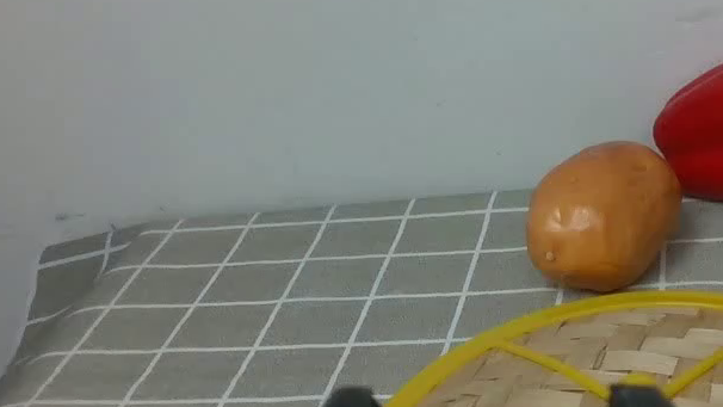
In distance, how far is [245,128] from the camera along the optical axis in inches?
24.13

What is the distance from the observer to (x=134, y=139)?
63.2 cm

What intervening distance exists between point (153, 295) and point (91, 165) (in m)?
0.122

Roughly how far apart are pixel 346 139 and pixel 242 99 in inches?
2.39

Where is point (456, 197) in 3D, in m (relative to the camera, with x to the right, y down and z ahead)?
(0.052, -0.003, 0.586)

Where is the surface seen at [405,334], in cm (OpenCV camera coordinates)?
(1.9, 5.8, 48.0)

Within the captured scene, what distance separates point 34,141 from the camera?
64.8 cm

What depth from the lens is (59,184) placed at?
2.169 feet

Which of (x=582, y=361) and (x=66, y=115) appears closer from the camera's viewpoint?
(x=582, y=361)

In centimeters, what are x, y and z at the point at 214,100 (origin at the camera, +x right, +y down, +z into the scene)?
(-8.1, -5.7, 60.8)

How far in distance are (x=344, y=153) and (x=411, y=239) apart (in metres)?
0.078

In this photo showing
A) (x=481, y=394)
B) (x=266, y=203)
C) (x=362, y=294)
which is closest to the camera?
(x=481, y=394)

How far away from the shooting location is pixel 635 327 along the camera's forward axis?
0.413 metres

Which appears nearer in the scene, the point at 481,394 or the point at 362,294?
the point at 481,394

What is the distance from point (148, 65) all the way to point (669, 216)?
298 mm

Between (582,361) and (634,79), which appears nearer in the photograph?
(582,361)

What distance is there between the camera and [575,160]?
479 millimetres

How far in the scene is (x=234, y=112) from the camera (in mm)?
610

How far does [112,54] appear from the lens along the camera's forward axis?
0.606m

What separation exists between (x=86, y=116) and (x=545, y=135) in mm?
261

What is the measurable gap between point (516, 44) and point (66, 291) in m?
0.275

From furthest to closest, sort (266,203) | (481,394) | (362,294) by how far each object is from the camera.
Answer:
(266,203) → (362,294) → (481,394)

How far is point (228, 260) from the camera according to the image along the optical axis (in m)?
0.577
